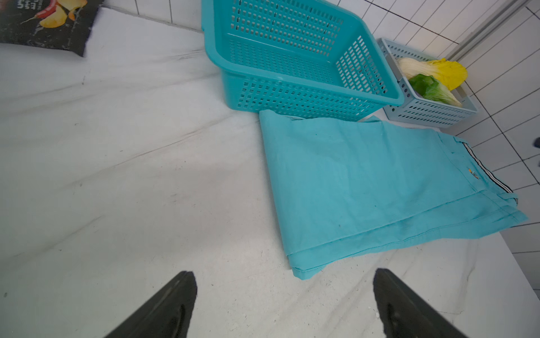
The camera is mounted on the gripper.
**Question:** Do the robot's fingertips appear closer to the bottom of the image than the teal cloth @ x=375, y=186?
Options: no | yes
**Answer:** yes

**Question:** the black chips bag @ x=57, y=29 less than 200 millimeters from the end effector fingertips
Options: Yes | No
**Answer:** No

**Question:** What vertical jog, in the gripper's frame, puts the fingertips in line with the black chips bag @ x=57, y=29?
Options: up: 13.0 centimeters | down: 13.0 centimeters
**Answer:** up: 13.0 centimeters

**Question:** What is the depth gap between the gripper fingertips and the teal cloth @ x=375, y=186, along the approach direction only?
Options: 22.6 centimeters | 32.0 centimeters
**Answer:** 22.6 centimeters

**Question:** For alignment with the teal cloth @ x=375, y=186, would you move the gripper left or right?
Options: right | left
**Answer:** right

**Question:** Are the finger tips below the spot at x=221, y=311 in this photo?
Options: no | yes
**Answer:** no

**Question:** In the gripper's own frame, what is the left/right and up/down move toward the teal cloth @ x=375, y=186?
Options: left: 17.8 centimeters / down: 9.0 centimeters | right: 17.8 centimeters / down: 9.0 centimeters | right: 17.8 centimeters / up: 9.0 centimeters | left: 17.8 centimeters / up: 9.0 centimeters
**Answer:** right: 17.8 centimeters / down: 9.0 centimeters

